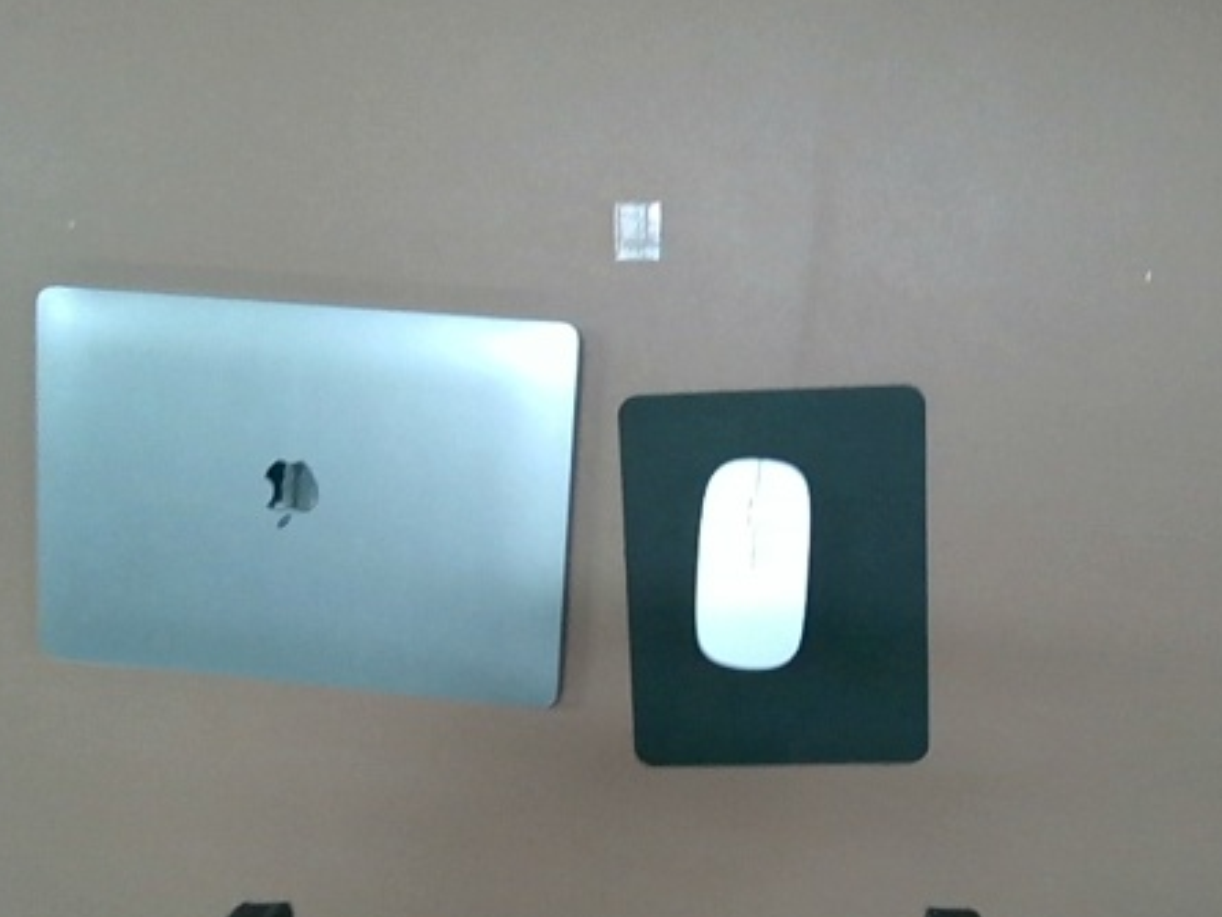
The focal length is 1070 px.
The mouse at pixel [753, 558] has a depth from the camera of 23 inches.
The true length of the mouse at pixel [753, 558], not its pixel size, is 5 inches.
